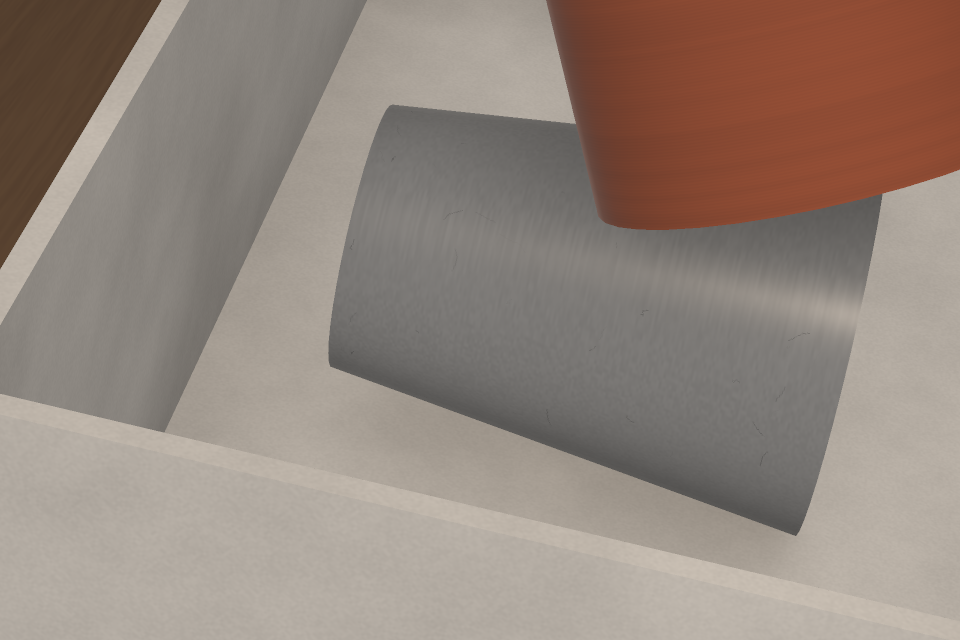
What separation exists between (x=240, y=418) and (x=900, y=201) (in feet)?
0.671

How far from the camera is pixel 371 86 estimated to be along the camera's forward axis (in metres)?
0.727

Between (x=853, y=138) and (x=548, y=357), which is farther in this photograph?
(x=548, y=357)

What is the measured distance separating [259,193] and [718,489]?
0.474 feet

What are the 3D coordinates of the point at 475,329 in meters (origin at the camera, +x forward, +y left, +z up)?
(0.566, 0.001, -0.002)

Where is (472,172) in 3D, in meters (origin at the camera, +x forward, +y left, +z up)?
(0.569, 0.002, 0.030)

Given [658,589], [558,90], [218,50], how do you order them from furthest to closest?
[558,90] → [218,50] → [658,589]

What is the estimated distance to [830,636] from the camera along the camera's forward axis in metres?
0.405

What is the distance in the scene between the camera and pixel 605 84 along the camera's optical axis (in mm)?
507

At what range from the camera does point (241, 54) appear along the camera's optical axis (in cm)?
58.5

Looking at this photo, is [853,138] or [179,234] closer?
[853,138]

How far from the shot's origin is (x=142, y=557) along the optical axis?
1.380ft

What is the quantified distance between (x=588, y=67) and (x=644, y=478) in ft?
0.360

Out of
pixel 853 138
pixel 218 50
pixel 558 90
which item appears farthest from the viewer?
pixel 558 90

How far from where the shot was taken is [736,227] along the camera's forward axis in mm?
558

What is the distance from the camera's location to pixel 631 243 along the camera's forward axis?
0.559m

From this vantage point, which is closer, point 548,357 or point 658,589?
point 658,589

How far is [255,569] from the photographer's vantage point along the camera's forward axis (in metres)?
0.418

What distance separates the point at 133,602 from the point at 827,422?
0.177 metres

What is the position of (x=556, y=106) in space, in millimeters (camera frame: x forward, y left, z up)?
(733, -20, 56)

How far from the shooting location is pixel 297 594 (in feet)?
1.375

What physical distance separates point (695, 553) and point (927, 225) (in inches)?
6.20

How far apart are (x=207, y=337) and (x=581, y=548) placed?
0.775ft
